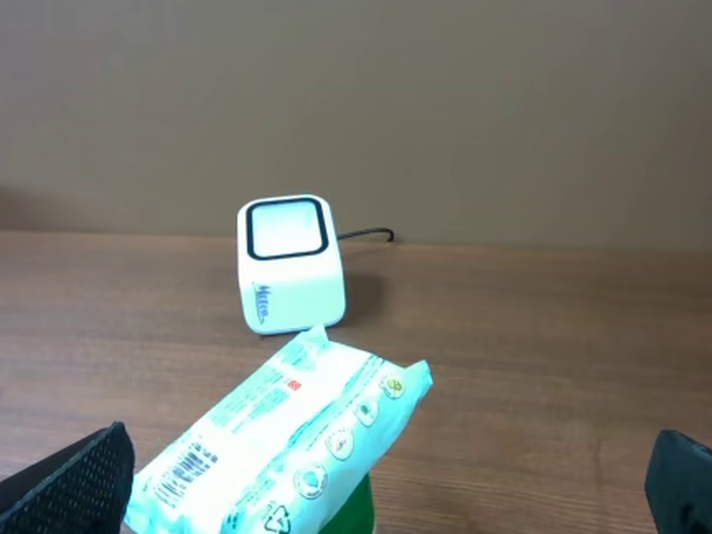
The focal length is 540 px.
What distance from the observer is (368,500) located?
22.4cm

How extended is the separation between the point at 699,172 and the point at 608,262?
0.129 metres

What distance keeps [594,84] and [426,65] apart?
16.7 centimetres

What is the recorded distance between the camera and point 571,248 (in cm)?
58.3

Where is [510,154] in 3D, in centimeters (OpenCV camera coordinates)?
(16.5, -12.0, 55.8)

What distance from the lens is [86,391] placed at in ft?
1.388

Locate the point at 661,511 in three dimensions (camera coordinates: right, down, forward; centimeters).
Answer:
(5.2, 4.2, 8.7)

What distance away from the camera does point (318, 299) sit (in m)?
0.463

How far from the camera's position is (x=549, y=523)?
28.2 centimetres

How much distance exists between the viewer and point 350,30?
0.537m

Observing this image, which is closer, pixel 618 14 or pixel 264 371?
pixel 264 371

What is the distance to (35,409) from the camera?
0.408m

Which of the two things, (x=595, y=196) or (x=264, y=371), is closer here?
(x=264, y=371)

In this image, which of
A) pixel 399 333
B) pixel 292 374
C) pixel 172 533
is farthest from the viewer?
pixel 399 333

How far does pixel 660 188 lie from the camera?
0.538m

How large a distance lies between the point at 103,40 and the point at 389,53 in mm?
322

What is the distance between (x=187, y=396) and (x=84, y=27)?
17.51 inches

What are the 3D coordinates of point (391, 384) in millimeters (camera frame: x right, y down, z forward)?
(15, 49, 223)

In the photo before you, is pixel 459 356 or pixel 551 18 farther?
pixel 551 18

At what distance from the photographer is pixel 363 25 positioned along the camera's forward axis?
20.93 inches

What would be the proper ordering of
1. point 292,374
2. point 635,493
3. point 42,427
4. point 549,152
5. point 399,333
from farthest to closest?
1. point 549,152
2. point 399,333
3. point 42,427
4. point 635,493
5. point 292,374

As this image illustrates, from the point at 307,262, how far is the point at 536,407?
0.217 metres

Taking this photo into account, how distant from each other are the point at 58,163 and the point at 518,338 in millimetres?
601
